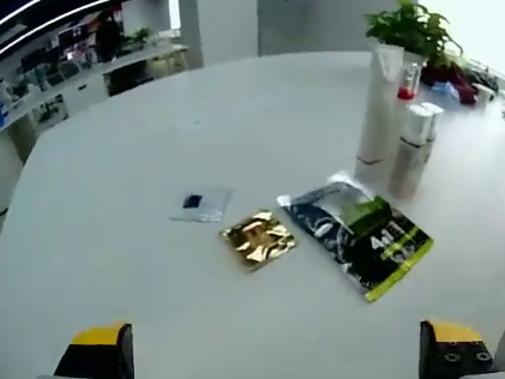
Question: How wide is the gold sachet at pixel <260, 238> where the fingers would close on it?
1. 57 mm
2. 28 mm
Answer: 1

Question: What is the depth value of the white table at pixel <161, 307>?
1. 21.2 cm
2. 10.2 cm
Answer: 1

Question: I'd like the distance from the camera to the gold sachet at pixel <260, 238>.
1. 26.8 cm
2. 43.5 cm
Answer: 1

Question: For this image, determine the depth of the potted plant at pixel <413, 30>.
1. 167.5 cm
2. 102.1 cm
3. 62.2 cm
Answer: 3

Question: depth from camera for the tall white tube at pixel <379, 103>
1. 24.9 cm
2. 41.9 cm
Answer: 1

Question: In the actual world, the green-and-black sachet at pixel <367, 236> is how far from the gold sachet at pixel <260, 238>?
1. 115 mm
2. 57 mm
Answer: 1

